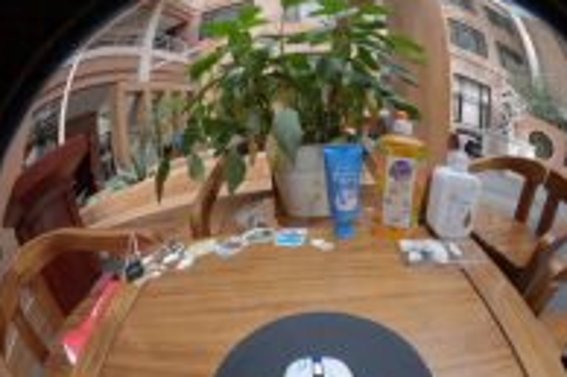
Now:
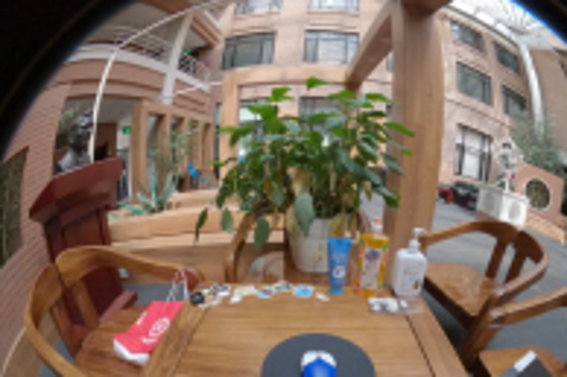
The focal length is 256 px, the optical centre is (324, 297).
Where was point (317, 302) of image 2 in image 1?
[313, 253]
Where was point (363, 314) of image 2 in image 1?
[394, 268]
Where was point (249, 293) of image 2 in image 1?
[207, 251]
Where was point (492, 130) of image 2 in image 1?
[490, 80]
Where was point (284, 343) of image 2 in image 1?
[255, 338]
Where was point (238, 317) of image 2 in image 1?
[183, 292]
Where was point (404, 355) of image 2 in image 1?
[479, 343]
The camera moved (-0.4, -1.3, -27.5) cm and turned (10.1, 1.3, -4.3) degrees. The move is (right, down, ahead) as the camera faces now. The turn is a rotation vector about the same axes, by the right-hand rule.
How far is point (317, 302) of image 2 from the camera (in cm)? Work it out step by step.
Match in image 1: (313, 253)
Lens distortion: small
Without the rotation = (313, 253) rotated by (-10.1, -1.3, 4.3) degrees = (309, 298)
Disparity in x = 309 - 317 = -8 px, too small to triangulate
Depth by eye ≈ 67.7 cm
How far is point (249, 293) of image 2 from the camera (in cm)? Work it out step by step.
Match in image 1: (207, 251)
Lens distortion: too large to triangulate
Depth by eye ≈ 69.6 cm
